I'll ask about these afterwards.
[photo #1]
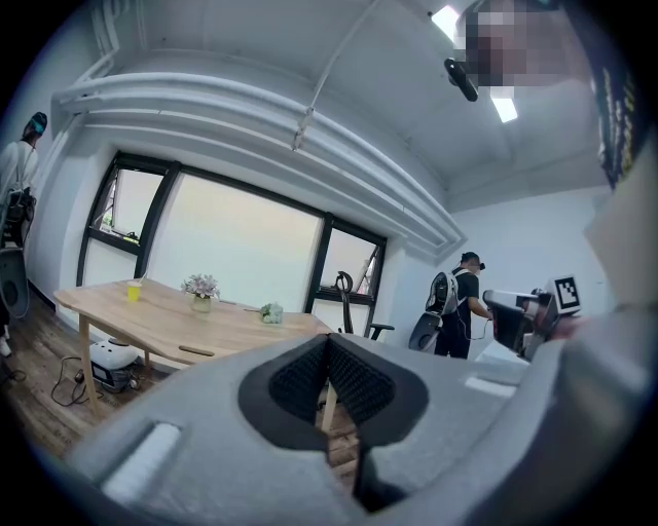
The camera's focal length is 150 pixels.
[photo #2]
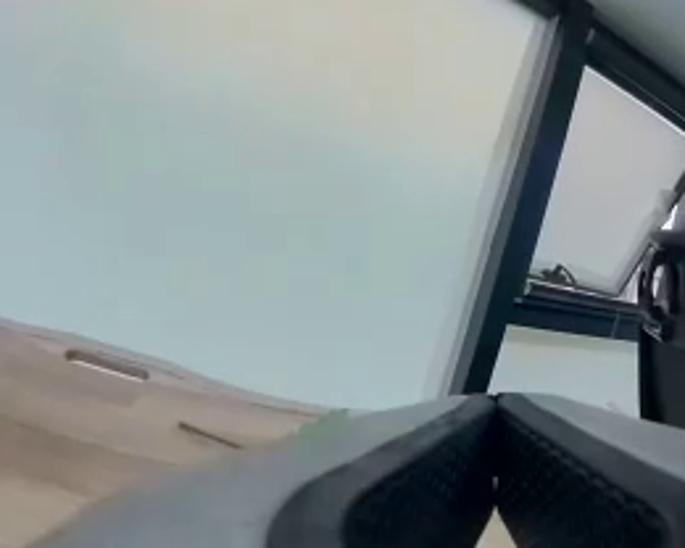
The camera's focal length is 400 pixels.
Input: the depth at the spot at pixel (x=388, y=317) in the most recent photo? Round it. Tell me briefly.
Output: The depth is 1.0 m.
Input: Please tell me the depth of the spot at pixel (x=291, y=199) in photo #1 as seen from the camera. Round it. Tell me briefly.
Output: Estimated at 1.5 m.
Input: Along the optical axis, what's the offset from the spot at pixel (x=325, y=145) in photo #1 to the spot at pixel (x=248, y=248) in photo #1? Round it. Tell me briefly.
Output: 0.4 m behind.
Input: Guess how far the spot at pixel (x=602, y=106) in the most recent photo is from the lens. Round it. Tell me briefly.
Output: Depth: 1.0 m.
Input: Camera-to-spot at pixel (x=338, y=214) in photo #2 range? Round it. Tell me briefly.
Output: It's roughly 0.9 m from the lens.
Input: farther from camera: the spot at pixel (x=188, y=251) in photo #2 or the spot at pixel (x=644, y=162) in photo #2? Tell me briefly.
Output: I'd go with the spot at pixel (x=644, y=162) in photo #2.
